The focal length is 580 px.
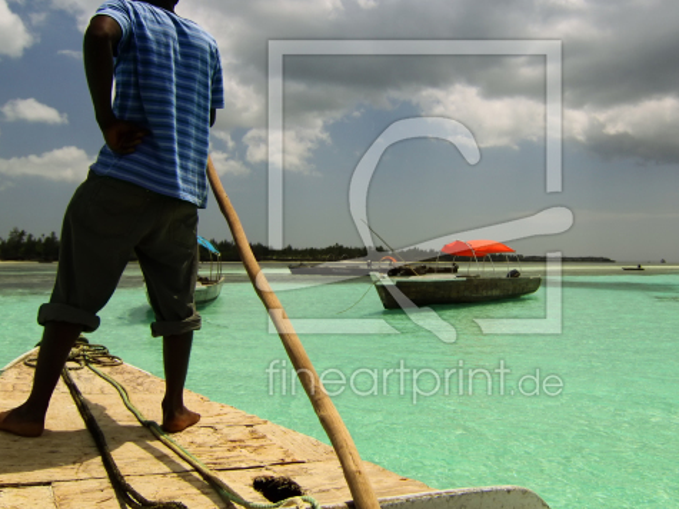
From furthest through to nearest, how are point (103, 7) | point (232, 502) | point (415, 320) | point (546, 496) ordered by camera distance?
point (415, 320)
point (546, 496)
point (103, 7)
point (232, 502)

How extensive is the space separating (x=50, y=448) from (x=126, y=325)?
588 inches

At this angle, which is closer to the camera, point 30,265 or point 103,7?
point 103,7

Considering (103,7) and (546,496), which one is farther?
(546,496)

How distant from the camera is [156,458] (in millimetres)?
2219

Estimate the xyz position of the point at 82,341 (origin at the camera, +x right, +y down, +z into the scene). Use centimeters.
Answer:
(-207, 69, 515)

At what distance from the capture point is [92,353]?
4.67 meters

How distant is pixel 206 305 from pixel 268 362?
979cm

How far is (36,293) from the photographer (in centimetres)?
2778

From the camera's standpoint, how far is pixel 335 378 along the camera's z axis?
28.8ft

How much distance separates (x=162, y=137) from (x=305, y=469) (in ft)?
4.53

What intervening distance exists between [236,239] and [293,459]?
872 mm

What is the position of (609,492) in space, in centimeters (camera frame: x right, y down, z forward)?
(194, 171, 408)

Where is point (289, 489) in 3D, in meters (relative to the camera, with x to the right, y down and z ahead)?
(-0.13, 0.65, 1.69)

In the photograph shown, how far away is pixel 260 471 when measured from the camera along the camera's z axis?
2.11 meters

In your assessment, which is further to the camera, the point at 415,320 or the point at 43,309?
the point at 415,320

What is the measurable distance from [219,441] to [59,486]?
0.70m

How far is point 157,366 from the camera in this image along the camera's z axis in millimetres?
10009

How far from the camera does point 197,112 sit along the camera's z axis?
2594mm

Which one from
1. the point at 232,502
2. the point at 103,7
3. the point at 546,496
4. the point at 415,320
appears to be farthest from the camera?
the point at 415,320

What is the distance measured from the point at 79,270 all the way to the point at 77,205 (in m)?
0.25

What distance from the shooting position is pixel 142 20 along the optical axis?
7.87ft

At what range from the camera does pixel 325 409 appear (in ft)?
5.77
